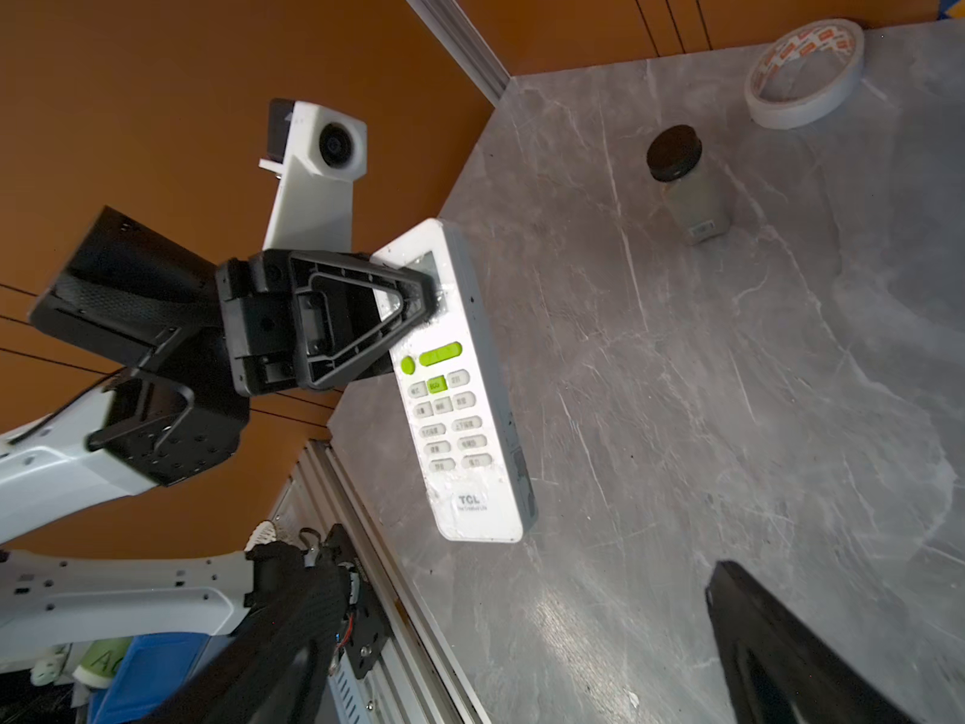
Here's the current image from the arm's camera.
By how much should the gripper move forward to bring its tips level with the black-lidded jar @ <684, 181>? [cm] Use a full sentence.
For the fingertips to be even with the black-lidded jar @ <684, 181>, the arm must advance 30.0 centimeters.
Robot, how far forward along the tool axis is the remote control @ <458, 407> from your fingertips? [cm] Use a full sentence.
In the gripper's forward direction, the gap from the tips to the remote control @ <458, 407> measures 9.1 centimeters.
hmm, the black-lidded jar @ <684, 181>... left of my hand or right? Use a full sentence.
Compared with the jaws, the black-lidded jar @ <684, 181> is off to the right.
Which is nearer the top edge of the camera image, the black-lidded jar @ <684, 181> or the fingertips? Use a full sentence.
The black-lidded jar @ <684, 181> is closer to the top edge than the fingertips.
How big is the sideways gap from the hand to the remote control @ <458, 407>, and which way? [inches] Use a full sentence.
The lateral move that lines the hand up with the remote control @ <458, 407> is 1.1 inches to the left.
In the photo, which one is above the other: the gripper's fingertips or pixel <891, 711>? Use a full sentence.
In the photo, the gripper's fingertips are above pixel <891, 711>.
